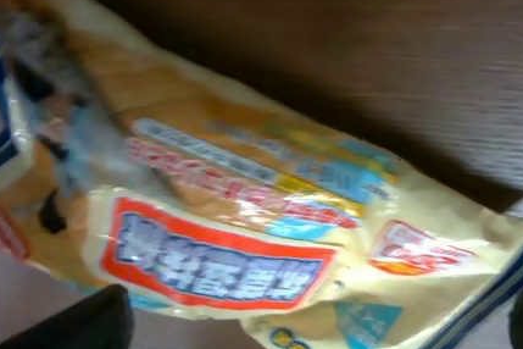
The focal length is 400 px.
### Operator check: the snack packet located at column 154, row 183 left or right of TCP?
Left

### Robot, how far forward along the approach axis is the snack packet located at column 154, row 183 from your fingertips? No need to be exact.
4 cm

